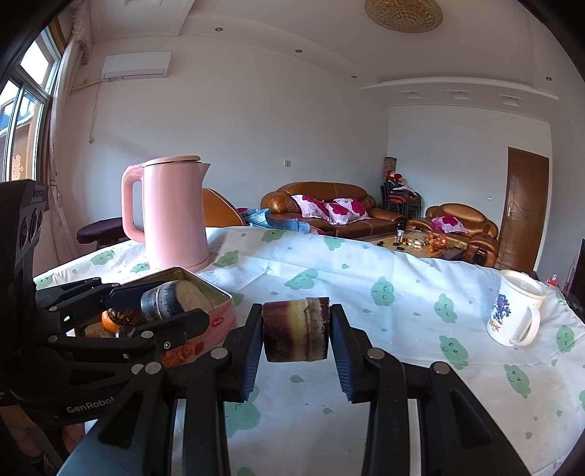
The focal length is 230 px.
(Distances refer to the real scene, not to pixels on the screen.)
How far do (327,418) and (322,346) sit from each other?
112 mm

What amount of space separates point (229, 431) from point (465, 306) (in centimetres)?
40.0

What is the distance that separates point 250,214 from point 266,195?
1.29m

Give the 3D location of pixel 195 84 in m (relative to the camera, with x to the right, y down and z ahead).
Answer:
(-1.143, -1.926, 1.854)

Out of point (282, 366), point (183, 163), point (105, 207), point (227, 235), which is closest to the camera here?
point (282, 366)

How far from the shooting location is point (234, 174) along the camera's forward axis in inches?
99.16

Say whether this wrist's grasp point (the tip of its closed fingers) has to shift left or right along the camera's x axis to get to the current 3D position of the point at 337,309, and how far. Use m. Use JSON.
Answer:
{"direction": "right", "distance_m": 0.020}

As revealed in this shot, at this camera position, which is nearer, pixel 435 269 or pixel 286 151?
pixel 435 269

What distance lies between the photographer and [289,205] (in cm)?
259.8

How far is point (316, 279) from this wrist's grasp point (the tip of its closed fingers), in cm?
28.0

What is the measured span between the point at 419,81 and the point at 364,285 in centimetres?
396.4

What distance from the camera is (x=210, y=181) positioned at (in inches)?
93.34

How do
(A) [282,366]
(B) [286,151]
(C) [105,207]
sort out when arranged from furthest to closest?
(B) [286,151], (C) [105,207], (A) [282,366]

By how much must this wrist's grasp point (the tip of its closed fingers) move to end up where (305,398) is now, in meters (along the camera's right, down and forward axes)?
(0.009, 0.100, 0.049)

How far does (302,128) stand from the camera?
2876 millimetres

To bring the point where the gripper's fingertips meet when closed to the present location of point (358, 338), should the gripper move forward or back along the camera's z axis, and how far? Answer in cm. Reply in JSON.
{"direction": "back", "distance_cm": 4.0}

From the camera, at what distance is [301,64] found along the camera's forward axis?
2.50 m

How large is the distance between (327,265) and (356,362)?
0.35m

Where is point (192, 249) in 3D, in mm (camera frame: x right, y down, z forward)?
(-203, -5, 411)

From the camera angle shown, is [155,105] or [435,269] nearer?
[435,269]

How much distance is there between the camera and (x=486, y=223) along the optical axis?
2.54 meters

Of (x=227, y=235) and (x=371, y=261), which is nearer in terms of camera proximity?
(x=371, y=261)

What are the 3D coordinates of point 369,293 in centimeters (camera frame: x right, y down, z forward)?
(12.9, 7.1, 37.1)

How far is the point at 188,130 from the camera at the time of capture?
6.628 feet

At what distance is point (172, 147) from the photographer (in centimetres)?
197.7

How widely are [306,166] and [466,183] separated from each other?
2.87 m

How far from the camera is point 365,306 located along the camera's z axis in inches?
13.26
